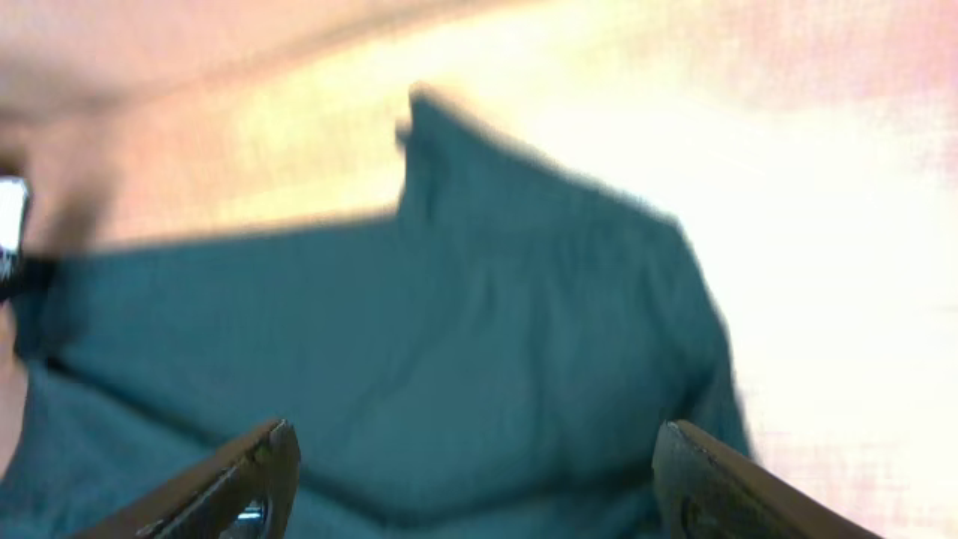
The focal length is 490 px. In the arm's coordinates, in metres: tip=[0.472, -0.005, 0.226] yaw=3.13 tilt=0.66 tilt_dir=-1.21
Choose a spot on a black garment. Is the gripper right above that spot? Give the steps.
Black garment: at (476, 337)
Where the gripper would land: (572, 385)
Offset right in the picture ≈ -0.065 m
Offset up in the picture ≈ 0.031 m
Picture right, in the arm's axes = (cos(yaw), sin(yaw)) = (cos(3.13), sin(3.13)) = (-1.000, 0.012)
Picture up, in the arm's axes = (-sin(yaw), cos(yaw)) = (-0.012, -1.000)
Move = offset right × picture right + offset up × picture up = -0.065 × (-1.000, 0.012) + 0.031 × (-0.012, -1.000) = (0.065, -0.032) m
New position = tip + move = (0.472, -0.005) + (0.065, -0.032) = (0.537, -0.037) m
Length of the move = √(0.065² + (-0.032)²) = 0.072 m
Lined up (within 0.02 m)? 0.072 ≥ 0.02, so no
